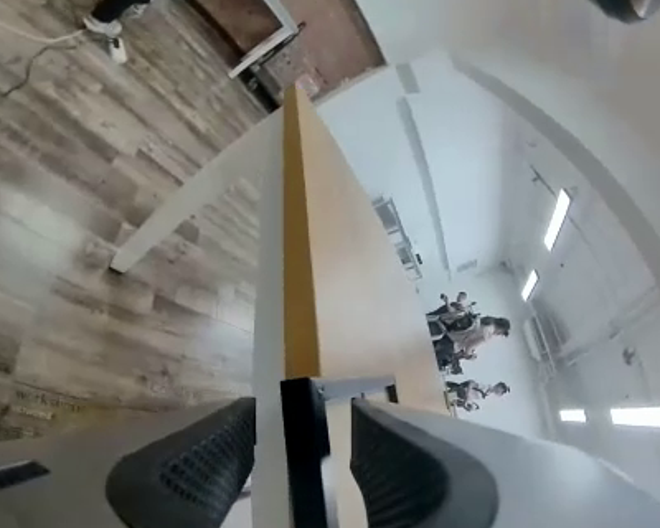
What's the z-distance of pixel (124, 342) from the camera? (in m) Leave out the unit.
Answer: 0.56
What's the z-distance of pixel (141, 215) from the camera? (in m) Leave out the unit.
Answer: 0.74
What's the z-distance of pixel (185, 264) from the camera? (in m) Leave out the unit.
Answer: 0.87
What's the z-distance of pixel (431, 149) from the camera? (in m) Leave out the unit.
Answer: 3.60
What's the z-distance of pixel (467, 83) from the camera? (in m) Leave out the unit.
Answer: 2.73
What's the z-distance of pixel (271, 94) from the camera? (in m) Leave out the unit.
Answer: 2.26
